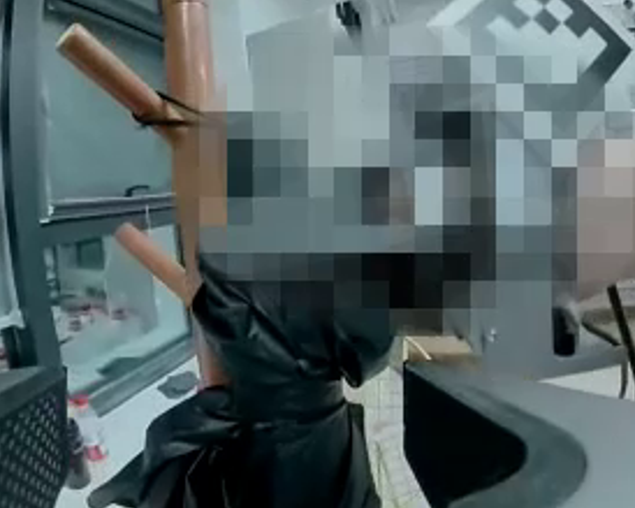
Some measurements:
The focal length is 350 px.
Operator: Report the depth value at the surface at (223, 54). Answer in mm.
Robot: 1445
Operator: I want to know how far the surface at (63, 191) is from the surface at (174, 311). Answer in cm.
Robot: 83.8
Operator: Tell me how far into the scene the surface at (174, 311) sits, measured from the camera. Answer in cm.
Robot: 159.9
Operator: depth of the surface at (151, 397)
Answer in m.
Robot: 1.199
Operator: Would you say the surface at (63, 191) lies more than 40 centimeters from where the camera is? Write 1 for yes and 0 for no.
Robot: 1
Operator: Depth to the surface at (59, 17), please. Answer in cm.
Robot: 80.2
